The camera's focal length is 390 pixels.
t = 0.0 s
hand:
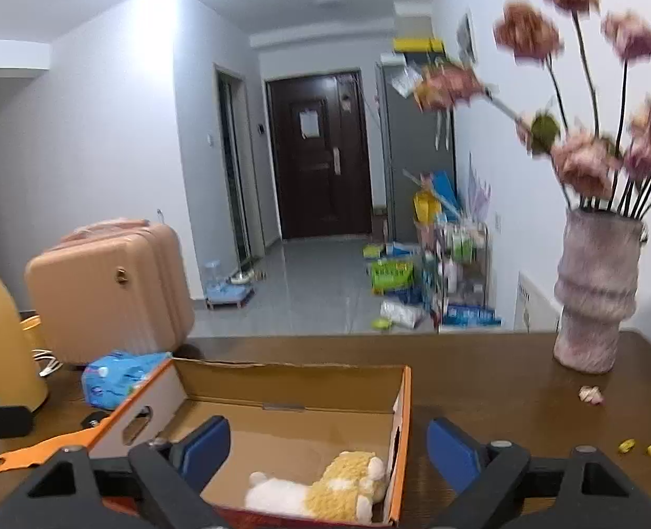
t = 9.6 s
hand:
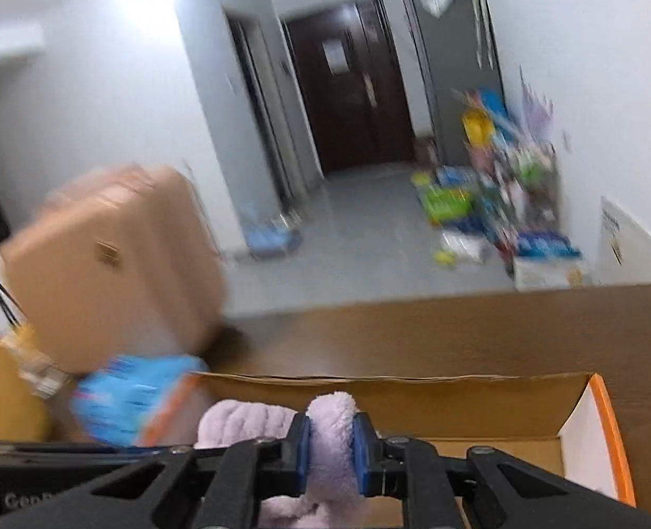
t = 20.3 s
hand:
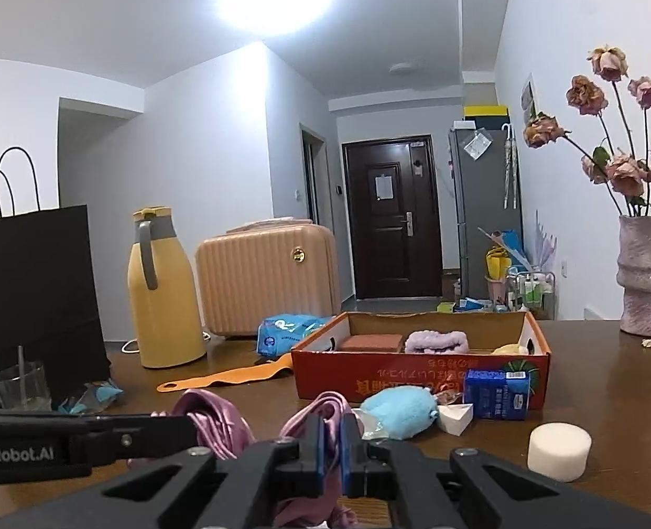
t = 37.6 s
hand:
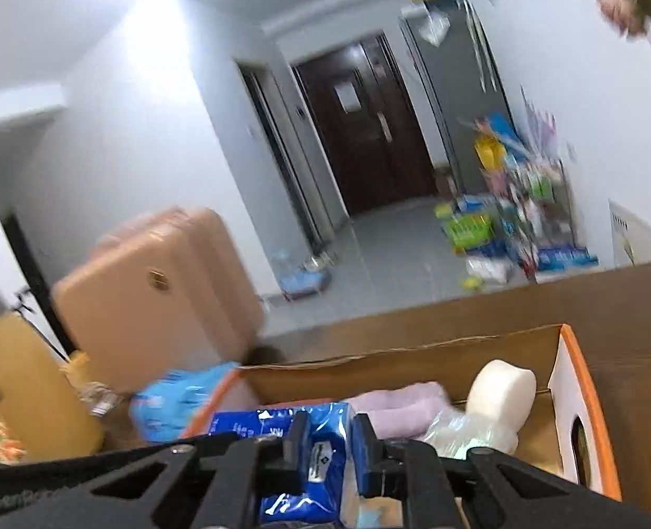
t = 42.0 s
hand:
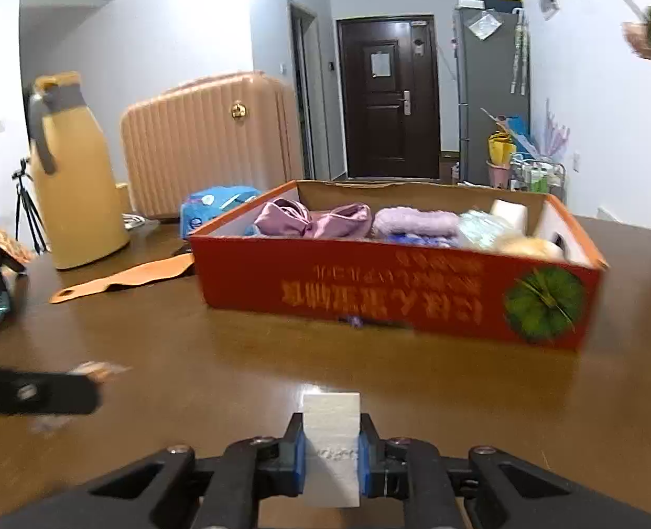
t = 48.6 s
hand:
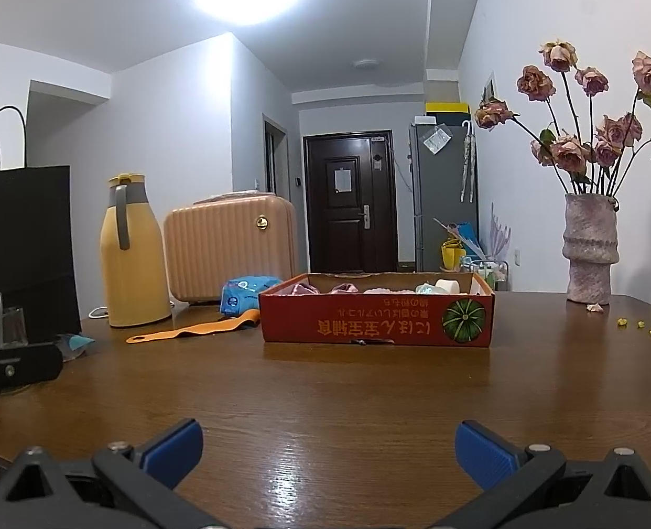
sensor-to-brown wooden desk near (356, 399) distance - 14.0 inches.
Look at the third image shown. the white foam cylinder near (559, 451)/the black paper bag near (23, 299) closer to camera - The white foam cylinder.
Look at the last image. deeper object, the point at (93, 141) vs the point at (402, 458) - The point at (93, 141).
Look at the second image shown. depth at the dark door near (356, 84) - 164.1 inches.
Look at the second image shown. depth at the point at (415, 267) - 86.2 inches.
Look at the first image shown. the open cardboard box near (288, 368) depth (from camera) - 18.5 inches.
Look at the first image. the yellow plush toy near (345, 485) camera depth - 11.2 inches.
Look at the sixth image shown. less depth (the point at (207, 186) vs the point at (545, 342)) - The point at (545, 342).
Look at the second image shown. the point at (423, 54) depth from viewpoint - 94.8 inches.
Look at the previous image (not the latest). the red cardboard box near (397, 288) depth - 10.7 inches.
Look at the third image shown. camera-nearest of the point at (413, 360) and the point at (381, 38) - The point at (413, 360).
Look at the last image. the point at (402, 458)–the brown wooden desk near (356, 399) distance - 4.3 inches.
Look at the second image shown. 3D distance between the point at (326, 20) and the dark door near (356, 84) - 34.7 inches.
